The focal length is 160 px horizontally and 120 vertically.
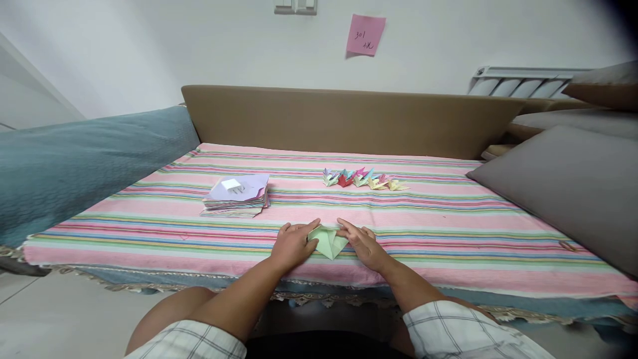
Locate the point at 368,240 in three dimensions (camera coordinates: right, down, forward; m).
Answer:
(0.107, 0.154, 0.306)

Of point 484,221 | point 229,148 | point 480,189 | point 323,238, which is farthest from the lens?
point 229,148

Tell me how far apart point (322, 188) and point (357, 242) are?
29.2cm

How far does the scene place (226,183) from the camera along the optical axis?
1.402ft

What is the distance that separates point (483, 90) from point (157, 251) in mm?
1474

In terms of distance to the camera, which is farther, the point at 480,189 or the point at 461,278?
the point at 480,189

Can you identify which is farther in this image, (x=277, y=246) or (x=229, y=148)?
(x=229, y=148)

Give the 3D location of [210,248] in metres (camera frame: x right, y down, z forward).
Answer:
(-0.222, 0.196, 0.346)

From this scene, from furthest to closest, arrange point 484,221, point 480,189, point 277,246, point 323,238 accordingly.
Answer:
1. point 480,189
2. point 484,221
3. point 323,238
4. point 277,246

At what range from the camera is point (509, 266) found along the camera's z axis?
33.0cm

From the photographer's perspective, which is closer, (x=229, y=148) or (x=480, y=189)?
(x=480, y=189)

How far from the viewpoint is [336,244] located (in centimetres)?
35.0

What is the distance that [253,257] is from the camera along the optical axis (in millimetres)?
333

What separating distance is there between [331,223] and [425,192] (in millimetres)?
377

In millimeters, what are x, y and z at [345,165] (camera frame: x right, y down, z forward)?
(131, -81, 633)

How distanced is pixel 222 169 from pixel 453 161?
1078mm

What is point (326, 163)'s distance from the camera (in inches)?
24.05

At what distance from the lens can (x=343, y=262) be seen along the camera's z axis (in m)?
0.34

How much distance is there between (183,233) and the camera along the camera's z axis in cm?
37.2

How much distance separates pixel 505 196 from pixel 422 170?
0.28 m

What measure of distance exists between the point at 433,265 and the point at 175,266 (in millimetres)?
550

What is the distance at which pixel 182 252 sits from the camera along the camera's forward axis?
0.34 m

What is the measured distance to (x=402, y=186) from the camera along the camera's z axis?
0.55 meters
